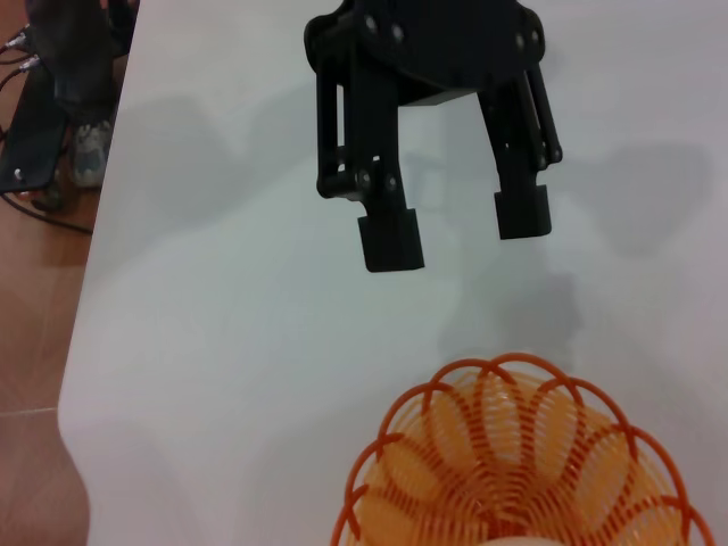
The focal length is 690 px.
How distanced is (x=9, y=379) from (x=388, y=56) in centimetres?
121.6

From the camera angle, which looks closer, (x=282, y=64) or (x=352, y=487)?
(x=352, y=487)

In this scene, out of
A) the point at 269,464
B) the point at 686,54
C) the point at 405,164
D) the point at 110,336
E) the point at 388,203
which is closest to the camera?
the point at 388,203

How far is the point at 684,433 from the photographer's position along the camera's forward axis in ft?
1.084

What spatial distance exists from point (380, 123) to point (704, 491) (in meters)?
0.236

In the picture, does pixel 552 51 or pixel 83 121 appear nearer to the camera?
pixel 552 51

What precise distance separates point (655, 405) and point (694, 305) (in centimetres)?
6.8

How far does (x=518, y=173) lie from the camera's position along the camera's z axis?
9.67 inches

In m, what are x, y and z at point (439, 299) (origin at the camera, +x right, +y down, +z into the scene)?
(0.037, 0.013, 0.377)

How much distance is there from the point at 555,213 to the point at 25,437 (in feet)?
3.409

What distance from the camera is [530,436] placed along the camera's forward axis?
0.290m

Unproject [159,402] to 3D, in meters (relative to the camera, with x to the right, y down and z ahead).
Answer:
(-0.105, 0.063, 0.344)

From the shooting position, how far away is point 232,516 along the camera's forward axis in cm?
31.0

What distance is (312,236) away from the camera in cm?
40.6

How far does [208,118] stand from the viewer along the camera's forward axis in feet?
1.538

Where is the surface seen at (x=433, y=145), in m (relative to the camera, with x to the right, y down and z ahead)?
(0.041, -0.085, 0.449)

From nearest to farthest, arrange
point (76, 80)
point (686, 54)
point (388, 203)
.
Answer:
point (388, 203) < point (686, 54) < point (76, 80)

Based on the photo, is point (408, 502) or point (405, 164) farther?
point (405, 164)

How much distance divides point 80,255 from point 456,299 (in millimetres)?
1158

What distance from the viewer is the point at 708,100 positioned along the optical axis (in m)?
0.469

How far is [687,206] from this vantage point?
41.4cm

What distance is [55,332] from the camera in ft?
4.115

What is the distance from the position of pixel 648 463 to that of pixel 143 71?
0.420 metres
